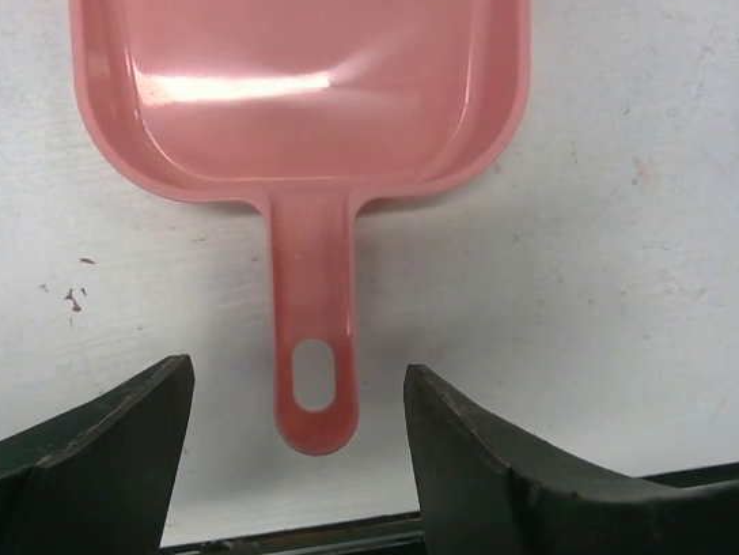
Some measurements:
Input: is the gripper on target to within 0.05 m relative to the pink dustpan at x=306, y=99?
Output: Yes
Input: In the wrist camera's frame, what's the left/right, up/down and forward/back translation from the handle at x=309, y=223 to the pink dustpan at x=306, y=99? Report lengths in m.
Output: 0.001 to the left; 0.047 up; 0.020 forward
